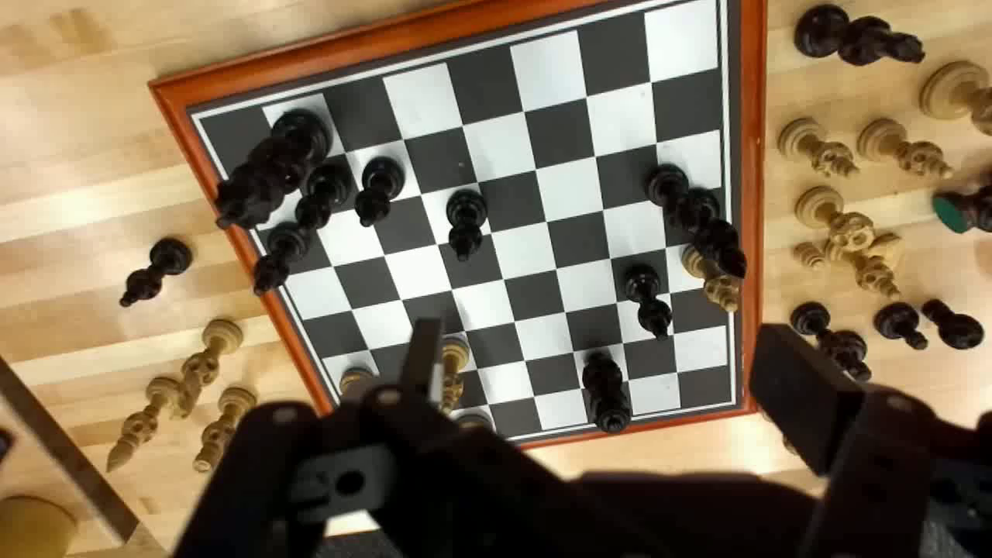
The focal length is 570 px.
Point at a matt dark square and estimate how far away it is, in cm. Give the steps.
Location: (556, 122)
Endpoints: (531, 140), (590, 127)
Size in the image = sqrt((590 - 531)^2 + (140 - 127)^2) = 60 px
True size: about 3.8 cm
Depth = focal length * true size / size in the image = 570 * 3.8 / 60 = 36.1 cm
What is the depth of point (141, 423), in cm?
45.5
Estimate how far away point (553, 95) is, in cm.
35.2
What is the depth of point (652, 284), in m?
0.408
